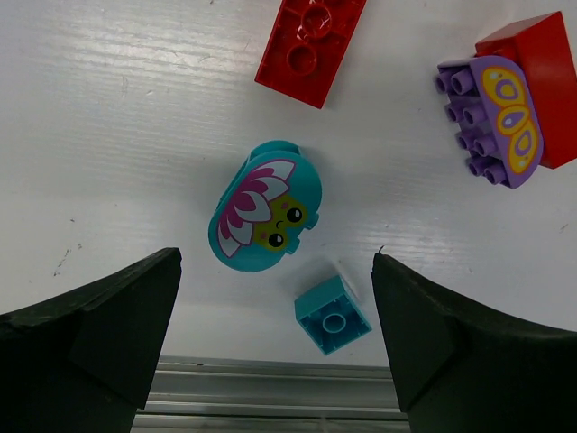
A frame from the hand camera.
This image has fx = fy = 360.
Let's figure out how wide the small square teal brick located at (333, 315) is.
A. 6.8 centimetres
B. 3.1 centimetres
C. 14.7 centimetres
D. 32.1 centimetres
B. 3.1 centimetres
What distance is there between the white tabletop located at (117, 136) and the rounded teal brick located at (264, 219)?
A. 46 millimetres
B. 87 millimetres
B. 87 millimetres
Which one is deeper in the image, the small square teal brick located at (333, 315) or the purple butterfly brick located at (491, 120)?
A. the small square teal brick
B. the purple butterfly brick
A. the small square teal brick
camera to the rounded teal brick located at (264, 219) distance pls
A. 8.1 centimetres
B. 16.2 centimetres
B. 16.2 centimetres
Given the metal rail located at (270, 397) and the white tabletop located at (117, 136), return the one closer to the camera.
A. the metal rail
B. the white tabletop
B. the white tabletop
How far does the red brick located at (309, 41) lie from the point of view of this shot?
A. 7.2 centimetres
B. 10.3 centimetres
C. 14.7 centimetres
C. 14.7 centimetres
